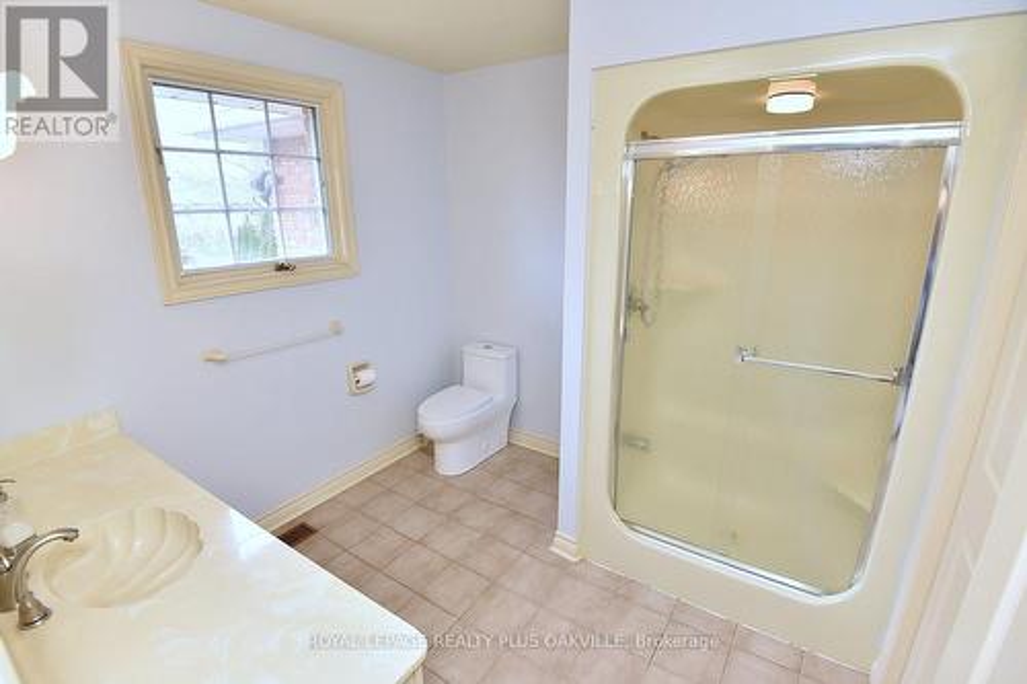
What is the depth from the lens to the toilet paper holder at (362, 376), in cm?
259.1
